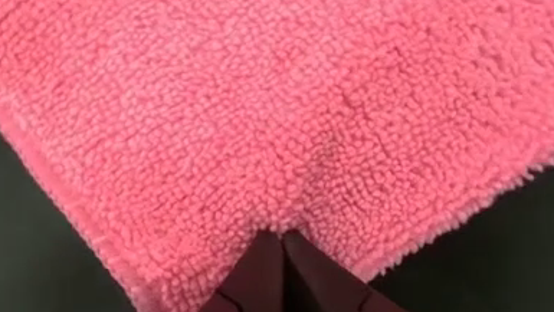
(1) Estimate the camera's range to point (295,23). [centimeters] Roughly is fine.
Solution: 11 cm
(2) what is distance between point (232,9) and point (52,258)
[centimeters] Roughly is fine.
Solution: 7 cm
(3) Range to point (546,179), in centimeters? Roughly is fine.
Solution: 11 cm
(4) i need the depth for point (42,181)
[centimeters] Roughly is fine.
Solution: 10 cm
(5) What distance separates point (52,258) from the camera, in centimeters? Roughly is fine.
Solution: 10 cm
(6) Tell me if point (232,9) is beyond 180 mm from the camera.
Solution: No
